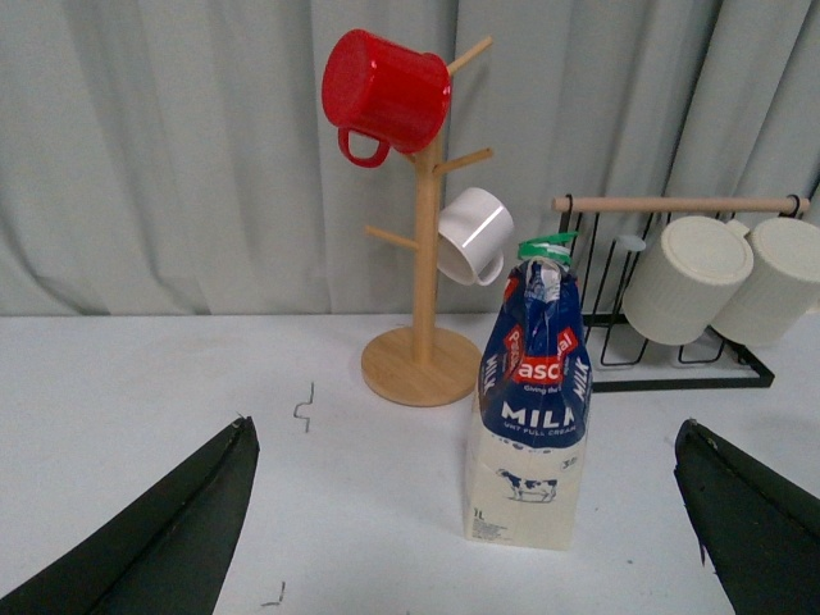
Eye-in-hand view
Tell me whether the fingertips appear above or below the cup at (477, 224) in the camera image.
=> In the camera image, the fingertips are below the cup at (477, 224).
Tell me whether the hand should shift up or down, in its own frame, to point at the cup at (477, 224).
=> In gripper coordinates, the vertical direction toward the cup at (477, 224) is down.
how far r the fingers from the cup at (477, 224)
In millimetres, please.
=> The distance from the fingertips to the cup at (477, 224) is 387 mm.
